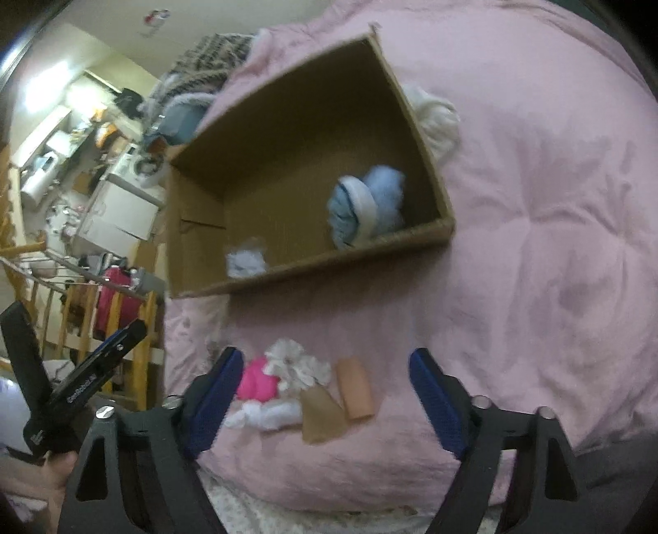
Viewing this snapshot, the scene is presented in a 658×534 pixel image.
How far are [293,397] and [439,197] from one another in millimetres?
190

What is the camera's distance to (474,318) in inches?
6.22

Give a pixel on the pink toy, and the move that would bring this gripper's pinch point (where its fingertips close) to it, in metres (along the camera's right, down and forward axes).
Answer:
[256,382], offset (-0.069, 0.057, 0.093)

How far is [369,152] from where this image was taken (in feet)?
0.799

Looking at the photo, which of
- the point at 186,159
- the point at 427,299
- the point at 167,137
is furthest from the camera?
the point at 167,137

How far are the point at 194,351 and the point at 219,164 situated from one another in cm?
27.1

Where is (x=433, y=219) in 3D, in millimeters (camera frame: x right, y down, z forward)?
(96, -58, 209)

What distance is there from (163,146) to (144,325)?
549mm

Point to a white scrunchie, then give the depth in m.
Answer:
(297, 364), 0.210 m

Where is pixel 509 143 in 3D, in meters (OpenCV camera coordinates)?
(0.200, -0.155, 0.191)

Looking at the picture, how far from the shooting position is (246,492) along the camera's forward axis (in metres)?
0.176

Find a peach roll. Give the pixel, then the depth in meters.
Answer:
(355, 388), 0.185 meters

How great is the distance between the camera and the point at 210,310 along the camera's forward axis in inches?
12.88

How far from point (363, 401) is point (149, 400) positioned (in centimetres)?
168.4

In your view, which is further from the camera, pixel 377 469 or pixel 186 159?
pixel 186 159

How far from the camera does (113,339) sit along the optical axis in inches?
6.11

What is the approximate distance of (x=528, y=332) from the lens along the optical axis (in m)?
0.136

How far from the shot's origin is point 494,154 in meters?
0.200

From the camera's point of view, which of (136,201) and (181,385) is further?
(136,201)

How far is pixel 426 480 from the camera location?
125mm

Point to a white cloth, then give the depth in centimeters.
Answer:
[437, 117], 21.2 centimeters
